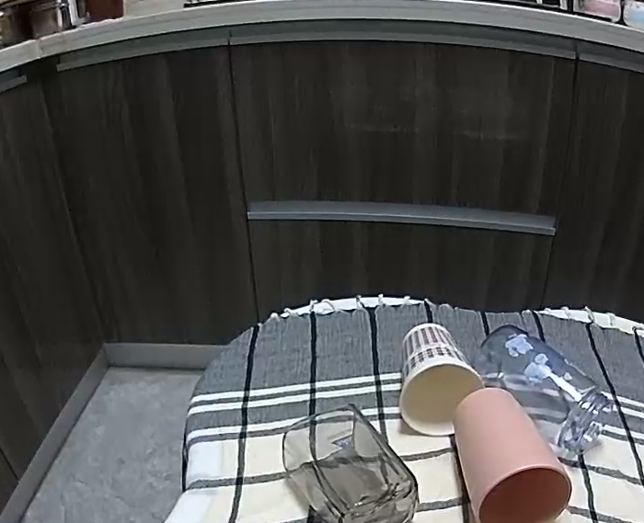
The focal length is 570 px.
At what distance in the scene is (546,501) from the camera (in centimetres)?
36.6

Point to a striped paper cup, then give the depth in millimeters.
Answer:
(434, 379), 445 millimeters

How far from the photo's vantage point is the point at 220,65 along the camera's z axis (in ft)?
3.14

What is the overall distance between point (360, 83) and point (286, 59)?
0.13 m

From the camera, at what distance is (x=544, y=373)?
437 mm

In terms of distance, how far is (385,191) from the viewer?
1044 mm

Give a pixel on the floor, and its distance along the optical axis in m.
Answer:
(115, 450), 1.089 m

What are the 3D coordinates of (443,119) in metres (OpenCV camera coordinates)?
(0.210, -0.257, 0.964)

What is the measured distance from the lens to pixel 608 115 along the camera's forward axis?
2.980 ft

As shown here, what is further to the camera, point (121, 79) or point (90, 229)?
point (90, 229)

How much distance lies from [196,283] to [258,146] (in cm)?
33.5

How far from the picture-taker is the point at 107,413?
119.0 centimetres

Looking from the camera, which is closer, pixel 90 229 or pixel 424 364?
pixel 424 364

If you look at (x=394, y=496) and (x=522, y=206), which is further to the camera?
(x=522, y=206)

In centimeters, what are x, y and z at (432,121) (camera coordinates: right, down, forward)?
(19.2, -25.2, 96.9)

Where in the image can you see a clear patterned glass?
(546, 379)

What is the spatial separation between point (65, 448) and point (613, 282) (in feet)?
3.96

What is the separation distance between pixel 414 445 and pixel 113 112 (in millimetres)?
858

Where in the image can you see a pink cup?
[509, 475]

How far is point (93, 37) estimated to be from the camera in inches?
36.31

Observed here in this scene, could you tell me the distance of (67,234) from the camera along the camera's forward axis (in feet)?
3.66

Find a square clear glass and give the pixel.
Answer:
[351, 488]
